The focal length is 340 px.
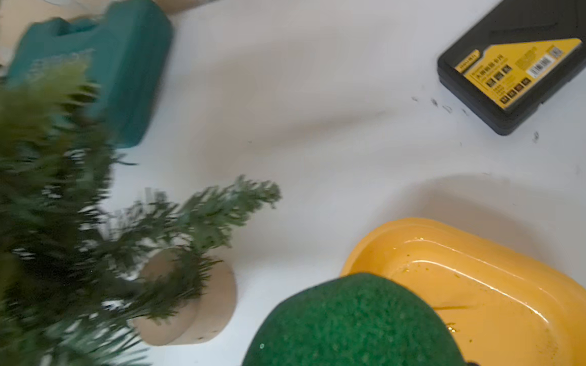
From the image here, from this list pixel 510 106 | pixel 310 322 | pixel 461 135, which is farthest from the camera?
pixel 461 135

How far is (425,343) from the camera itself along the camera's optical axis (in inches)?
2.80

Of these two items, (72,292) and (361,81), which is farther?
(361,81)

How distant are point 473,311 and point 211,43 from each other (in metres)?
0.433

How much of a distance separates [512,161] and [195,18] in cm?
45.6

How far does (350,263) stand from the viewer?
0.746 ft

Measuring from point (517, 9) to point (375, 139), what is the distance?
6.22 inches

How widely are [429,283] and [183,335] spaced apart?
207 mm

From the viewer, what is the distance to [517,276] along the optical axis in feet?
0.676

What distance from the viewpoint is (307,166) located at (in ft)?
1.139

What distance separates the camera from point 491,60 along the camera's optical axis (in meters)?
0.266

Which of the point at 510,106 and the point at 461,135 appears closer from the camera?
the point at 510,106

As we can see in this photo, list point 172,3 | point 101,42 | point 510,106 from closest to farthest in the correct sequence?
1. point 510,106
2. point 101,42
3. point 172,3

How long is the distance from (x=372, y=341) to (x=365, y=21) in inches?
14.65

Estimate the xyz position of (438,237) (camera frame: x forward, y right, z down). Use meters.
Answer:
(0.220, 0.100, 0.035)

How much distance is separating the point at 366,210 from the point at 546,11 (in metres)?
0.216

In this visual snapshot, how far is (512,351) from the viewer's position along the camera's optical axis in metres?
0.217

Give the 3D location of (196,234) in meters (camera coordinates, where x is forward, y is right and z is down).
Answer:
(0.191, -0.049, 0.026)

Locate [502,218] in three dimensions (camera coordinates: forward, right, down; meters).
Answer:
(0.249, 0.167, 0.026)

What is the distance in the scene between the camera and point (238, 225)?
184 millimetres

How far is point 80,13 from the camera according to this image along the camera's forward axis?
1.930 ft

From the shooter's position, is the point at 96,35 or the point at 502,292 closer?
the point at 502,292

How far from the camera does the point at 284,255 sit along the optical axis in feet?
1.068
